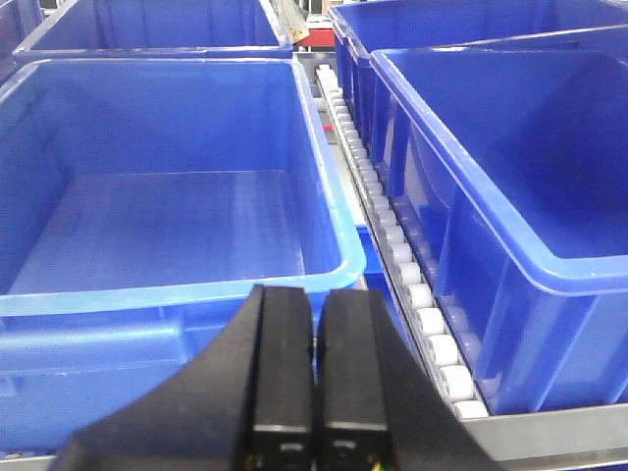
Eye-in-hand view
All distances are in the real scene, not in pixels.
Operator: What is the distance between pixel <604, 350> and pixel <90, 271>, measured point to point?
Robot: Close to 18.3 inches.
Operator: Which is farther from the spot the photo was taken from, pixel <144, 337> or pixel <90, 271>?
Robot: Pixel <90, 271> sits farther back.
Operator: Please tell me the depth of pixel <178, 112> as seen from the camera.
Robot: About 24.7 inches.
